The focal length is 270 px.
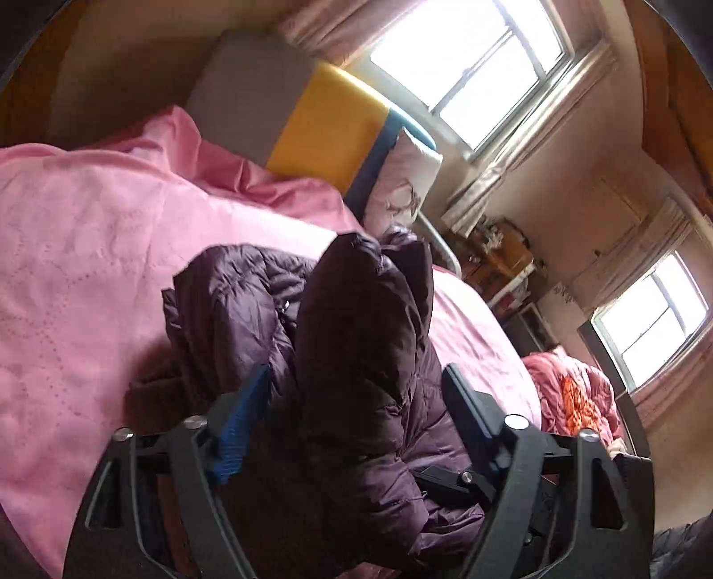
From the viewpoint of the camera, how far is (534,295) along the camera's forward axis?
2.67 meters

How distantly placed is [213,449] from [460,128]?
1.96m

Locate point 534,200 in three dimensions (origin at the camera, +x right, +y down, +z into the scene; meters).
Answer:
(1.732, -0.936, 2.108)

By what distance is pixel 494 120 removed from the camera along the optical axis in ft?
4.73

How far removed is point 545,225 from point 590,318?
1.16 meters

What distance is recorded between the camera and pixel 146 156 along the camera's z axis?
1.295 feet

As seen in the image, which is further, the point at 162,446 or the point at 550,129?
the point at 550,129

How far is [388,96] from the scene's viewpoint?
3.710 ft

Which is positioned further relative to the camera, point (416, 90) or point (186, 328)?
point (416, 90)

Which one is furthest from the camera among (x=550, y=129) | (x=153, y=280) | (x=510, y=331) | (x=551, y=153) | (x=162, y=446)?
(x=510, y=331)

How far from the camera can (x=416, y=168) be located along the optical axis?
3.496 feet

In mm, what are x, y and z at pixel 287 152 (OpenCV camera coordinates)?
(-247, -535, 890)

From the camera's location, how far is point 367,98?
0.88 m

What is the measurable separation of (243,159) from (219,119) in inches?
6.97

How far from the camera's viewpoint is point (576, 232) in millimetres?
2228

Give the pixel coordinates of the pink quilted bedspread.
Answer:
[89,250]

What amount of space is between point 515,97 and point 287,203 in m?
1.77

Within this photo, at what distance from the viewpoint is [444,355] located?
503 mm
